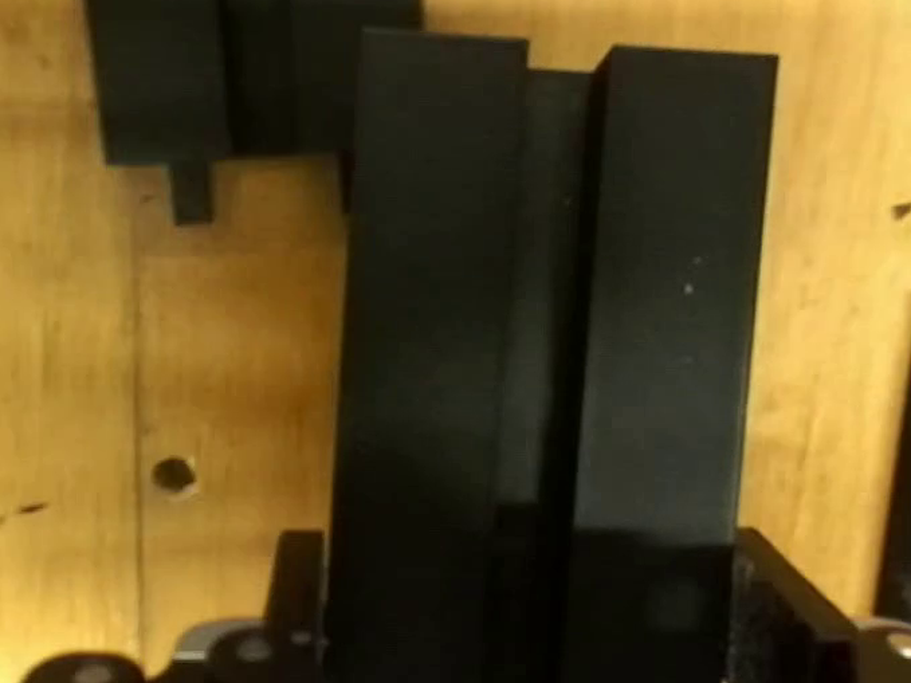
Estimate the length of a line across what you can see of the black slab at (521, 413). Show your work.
Actual size ≈ 6.2 cm
Opposite edges: (341, 402), (741, 428)
Apparent size = √((741 − 341)² + (428 − 402)²) = 401 px
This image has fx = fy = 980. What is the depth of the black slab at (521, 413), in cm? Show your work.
Depth = focal length × actual size / apparent size = 980 × 6.2 / 401 = 15.2 cm
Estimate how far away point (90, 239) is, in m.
0.21
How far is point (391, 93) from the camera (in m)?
0.14
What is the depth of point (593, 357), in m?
0.15
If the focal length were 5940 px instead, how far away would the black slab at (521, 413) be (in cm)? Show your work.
Depth = focal length × actual size / apparent size = 5940 × 6.2 / 401 = 91.8 cm
